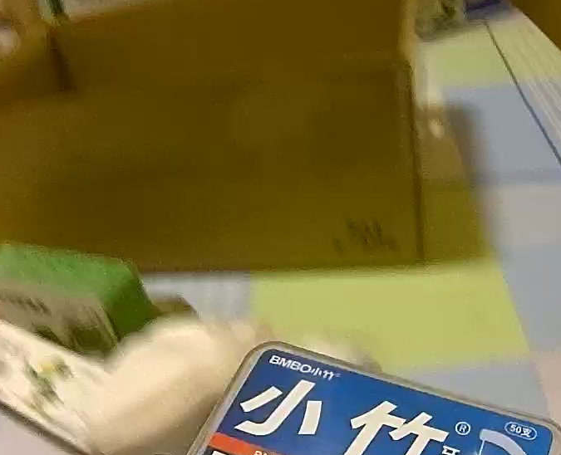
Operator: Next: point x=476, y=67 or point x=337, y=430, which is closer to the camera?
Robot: Point x=337, y=430 is closer to the camera.
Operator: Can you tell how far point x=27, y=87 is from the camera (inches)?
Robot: Depth: 20.2 inches.
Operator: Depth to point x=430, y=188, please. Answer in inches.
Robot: That's 17.3 inches.
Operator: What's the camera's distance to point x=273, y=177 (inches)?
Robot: About 13.6 inches.
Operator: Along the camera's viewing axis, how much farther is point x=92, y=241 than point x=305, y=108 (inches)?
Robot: Around 3.3 inches, I think.
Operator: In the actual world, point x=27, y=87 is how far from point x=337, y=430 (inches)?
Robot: I'd say 19.1 inches.
